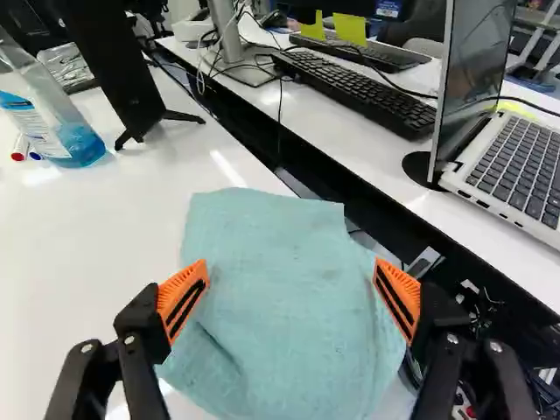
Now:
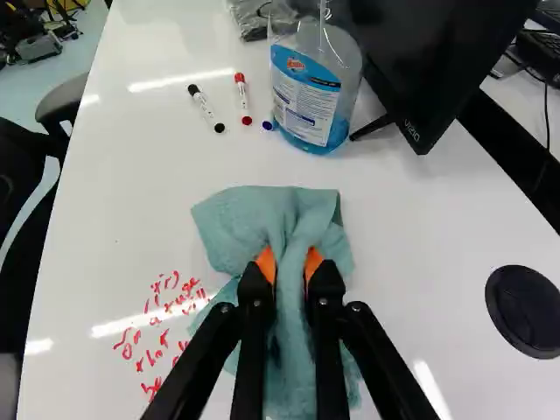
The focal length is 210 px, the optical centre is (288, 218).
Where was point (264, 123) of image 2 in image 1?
[31, 155]
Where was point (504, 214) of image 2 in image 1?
[231, 172]
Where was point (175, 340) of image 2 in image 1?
out of view
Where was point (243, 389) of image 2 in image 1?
on the gripper
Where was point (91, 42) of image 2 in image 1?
out of view
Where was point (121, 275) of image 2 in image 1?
out of view
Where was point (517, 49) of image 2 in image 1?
[273, 65]
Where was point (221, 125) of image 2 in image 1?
out of view
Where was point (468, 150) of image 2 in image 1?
[216, 136]
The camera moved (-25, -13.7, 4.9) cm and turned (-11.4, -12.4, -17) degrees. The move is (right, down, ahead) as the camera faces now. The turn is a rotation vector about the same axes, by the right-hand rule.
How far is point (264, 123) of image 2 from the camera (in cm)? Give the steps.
Same point in image 1: (31, 155)
Lens distortion: too large to triangulate
Depth ≈ 31.7 cm
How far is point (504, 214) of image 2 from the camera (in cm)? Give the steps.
Same point in image 1: (231, 172)
Lens distortion: small
With the camera's turn undone = (231, 172) rotated by (11.4, 12.4, 17) degrees = (298, 119)
Disparity in x = 298 − 504 = -206 px
Pixels from centre = 298 − 288 = 10 px
Depth = (focal length × move right − pixels from centre × move ahead) / disparity = (210 × (-25) − 10 × 4.9) / (-206) = (-5250 − 49) / (-206) = -5299 / (-206) = 25.7 cm
